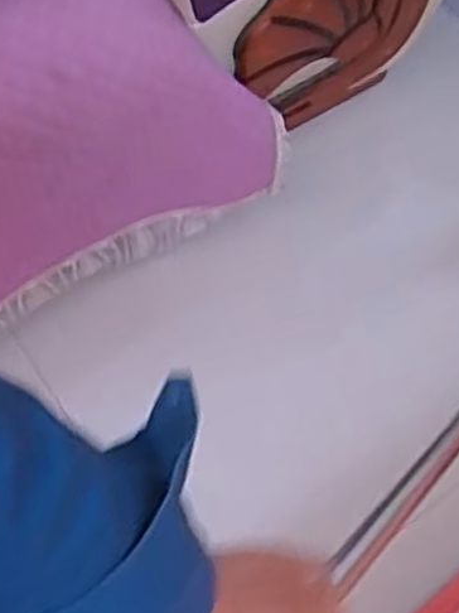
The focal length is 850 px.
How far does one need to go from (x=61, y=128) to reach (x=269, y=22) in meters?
0.285

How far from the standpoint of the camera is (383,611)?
42.21 inches

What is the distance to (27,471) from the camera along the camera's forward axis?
1.053 feet

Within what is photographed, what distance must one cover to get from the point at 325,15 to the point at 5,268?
0.493 m

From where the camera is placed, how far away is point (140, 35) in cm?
89.4

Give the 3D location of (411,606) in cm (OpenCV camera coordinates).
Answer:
(22.8, 37.0, 106.4)

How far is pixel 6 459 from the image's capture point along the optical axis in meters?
0.313

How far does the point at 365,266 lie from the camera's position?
1.310m

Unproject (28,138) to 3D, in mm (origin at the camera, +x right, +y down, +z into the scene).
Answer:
(-204, -174, 884)

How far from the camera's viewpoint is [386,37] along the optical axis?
1.139m

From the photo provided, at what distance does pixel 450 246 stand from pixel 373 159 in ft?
0.780

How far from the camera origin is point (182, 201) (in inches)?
42.51

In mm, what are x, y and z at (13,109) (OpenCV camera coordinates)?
(-215, -199, 864)

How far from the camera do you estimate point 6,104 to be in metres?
0.859

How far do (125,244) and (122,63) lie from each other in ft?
1.067

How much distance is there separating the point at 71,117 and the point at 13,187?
0.327 ft

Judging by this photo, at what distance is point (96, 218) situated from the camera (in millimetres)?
1026
